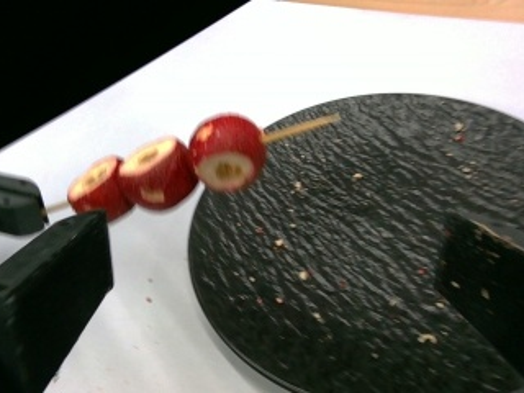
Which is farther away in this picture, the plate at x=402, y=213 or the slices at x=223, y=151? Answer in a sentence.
Seen from the camera, of the plate at x=402, y=213 and the slices at x=223, y=151 the further one is the plate.
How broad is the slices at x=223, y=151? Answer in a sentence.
Side to side, the width of the slices at x=223, y=151 is about 0.029 meters.
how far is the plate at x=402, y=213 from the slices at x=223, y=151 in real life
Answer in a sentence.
Measured in 3D, the distance from the slices at x=223, y=151 to the plate at x=402, y=213 is 0.121 meters.
